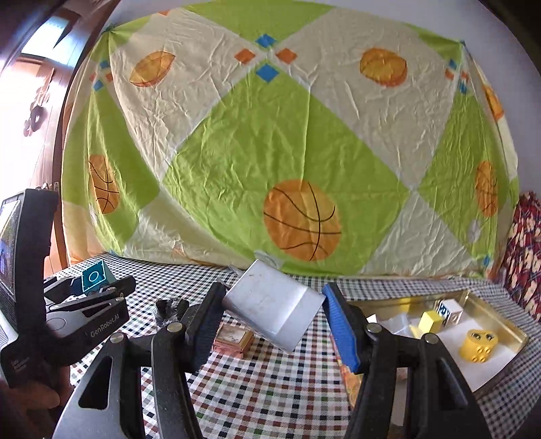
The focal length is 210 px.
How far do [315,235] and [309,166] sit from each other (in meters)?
0.133

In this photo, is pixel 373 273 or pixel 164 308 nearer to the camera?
pixel 164 308

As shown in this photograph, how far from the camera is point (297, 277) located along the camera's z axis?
453 millimetres

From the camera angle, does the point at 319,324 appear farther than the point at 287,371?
Yes

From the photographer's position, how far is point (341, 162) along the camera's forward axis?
36.7 centimetres

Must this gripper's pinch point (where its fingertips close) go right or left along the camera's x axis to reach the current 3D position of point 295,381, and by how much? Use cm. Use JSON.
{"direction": "right", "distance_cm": 2.3}

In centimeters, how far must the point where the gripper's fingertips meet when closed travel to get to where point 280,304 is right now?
2.4

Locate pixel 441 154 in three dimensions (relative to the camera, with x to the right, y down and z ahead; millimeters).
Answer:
(396, -183, 341)

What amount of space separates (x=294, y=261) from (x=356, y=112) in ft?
1.111

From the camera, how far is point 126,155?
0.399 metres

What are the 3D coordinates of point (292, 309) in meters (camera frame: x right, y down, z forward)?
(0.010, 0.040, 0.103)

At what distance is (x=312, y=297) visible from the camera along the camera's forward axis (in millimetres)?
107

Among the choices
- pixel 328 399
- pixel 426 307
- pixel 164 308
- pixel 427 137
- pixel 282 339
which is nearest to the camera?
pixel 282 339

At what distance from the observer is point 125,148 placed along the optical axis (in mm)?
396

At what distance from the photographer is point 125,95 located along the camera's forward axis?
343 millimetres

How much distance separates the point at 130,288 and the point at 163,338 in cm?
15.3

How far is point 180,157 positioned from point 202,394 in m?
0.411

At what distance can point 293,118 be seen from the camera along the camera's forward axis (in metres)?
0.355

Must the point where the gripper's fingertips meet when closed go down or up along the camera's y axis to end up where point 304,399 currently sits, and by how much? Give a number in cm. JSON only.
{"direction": "down", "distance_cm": 13.0}

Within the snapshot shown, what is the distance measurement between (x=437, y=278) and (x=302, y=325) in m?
0.508

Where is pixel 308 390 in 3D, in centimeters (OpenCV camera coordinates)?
(3.7, 16.5, 16.9)

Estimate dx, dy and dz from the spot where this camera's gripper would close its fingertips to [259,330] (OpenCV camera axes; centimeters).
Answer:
(-0.8, 1.4, -3.1)

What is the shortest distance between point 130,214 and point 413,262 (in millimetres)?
689

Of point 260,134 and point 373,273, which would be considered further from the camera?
point 373,273

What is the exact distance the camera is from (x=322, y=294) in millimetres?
108

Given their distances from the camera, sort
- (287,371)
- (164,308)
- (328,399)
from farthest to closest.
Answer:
(164,308) → (287,371) → (328,399)

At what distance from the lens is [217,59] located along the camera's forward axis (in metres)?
0.331
